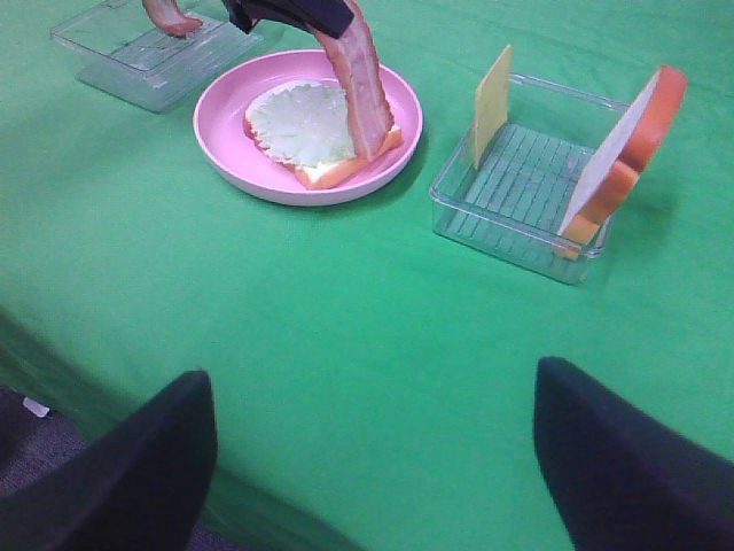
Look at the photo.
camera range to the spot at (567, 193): 50.4 cm
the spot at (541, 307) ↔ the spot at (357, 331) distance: 13.9 cm
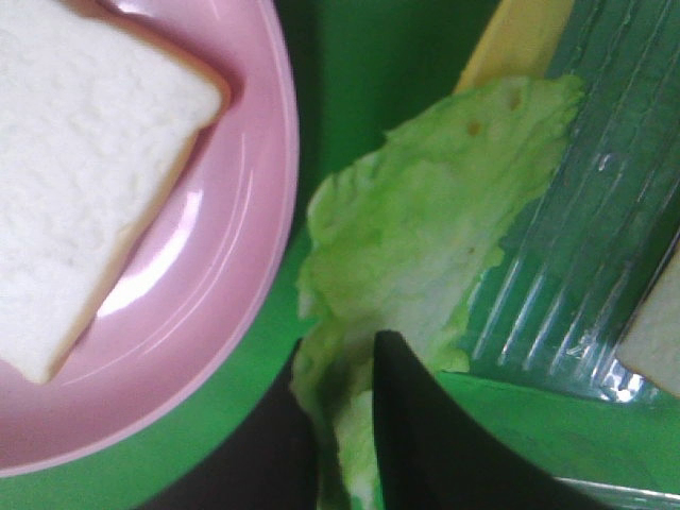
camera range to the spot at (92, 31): 13.0 cm
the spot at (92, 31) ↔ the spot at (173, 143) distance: 3.2 cm
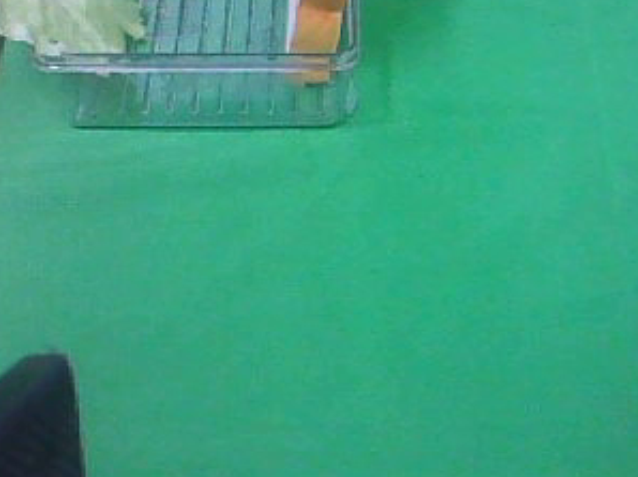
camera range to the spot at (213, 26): 49.4 cm
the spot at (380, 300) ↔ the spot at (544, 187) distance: 8.9 cm
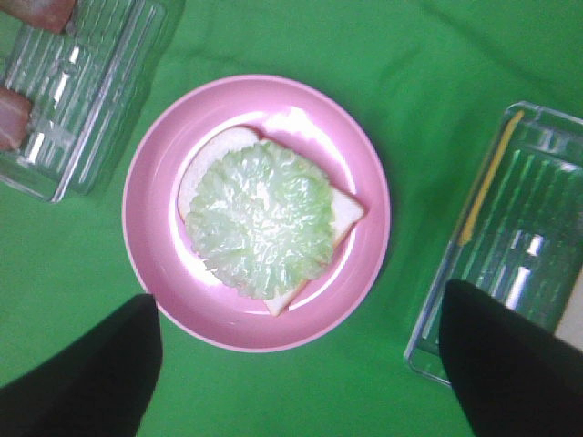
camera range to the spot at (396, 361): 36.1 cm
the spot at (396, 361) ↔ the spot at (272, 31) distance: 28.5 cm
